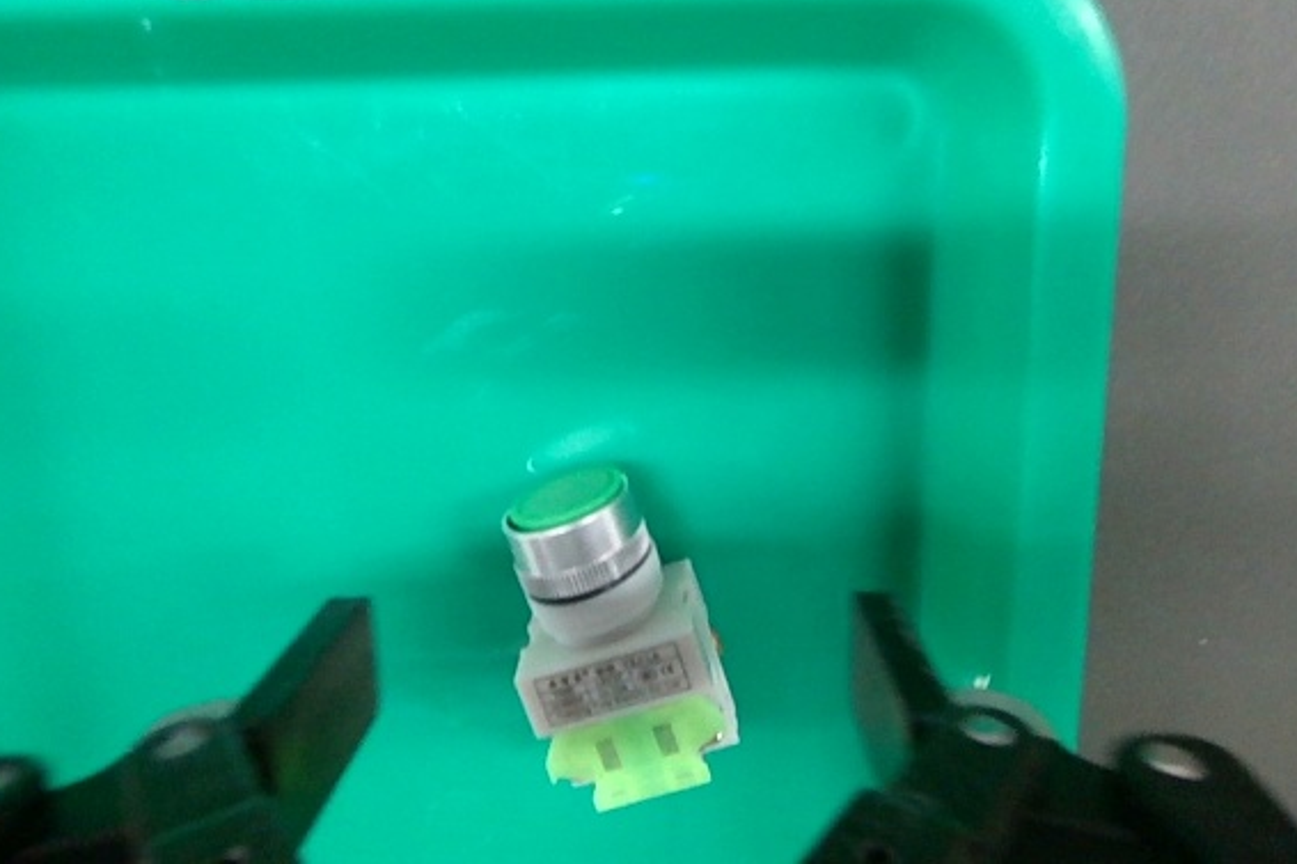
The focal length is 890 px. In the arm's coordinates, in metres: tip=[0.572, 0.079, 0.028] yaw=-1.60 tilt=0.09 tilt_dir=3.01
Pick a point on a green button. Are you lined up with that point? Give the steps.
Green button: pixel (601, 640)
Going straight down, the gripper lands at: (618, 639)
Gap right in the image ≈ -0.003 m
Gap up in the image ≈ -0.001 m
Image right, in the arm's axes = (cos(yaw), sin(yaw)) = (cos(-1.60), sin(-1.60)) = (-0.029, -1.000)
Image up, in the arm's axes = (-sin(yaw), cos(yaw)) = (1.000, -0.029)
Move = gap right · image right + gap up · image up = -0.003 · (-0.029, -1.000) + (-0.001) · (1.000, -0.029) = (-0.001, 0.003) m
Goal = tip + move = (0.572, 0.079) + (-0.001, 0.003) = (0.571, 0.082) m
Length of the move = √((-0.001)² + 0.003²) = 0.003 m
Lined up (within 0.02 m)? 0.003 < 0.02, so yes
